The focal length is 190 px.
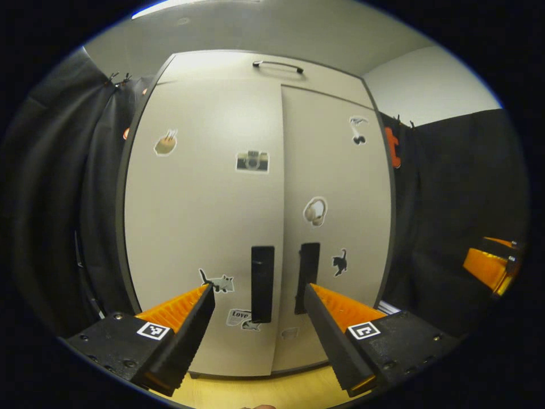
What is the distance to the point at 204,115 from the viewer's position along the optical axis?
22.9 cm

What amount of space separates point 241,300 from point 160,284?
4.71 inches

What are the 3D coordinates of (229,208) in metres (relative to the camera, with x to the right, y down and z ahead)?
(-0.055, 0.005, 0.227)

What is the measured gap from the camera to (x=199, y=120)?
0.227 meters

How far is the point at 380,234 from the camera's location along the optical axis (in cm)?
31.7

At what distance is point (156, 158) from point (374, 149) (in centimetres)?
39.9

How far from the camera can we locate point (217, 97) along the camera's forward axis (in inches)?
9.29

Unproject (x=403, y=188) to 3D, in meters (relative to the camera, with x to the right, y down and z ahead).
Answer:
(0.570, -0.082, 0.638)

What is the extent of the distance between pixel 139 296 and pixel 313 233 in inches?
11.88

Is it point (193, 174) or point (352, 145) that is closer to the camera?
point (193, 174)

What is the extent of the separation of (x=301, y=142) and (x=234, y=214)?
0.173 meters

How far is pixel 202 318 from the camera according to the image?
0.098 m

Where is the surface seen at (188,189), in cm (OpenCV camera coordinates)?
(-10.9, -2.3, 21.7)

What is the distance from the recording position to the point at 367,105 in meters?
0.341

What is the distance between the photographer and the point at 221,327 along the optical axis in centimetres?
20.8

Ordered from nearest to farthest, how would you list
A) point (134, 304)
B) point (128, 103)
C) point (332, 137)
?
point (134, 304)
point (332, 137)
point (128, 103)

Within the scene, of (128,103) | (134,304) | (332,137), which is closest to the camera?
(134,304)

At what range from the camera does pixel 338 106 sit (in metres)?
0.316

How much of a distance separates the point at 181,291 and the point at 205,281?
0.042 meters

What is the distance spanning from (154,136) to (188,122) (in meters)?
0.056

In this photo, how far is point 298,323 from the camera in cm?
26.1

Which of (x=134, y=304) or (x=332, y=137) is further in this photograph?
(x=332, y=137)

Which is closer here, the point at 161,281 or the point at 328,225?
the point at 161,281
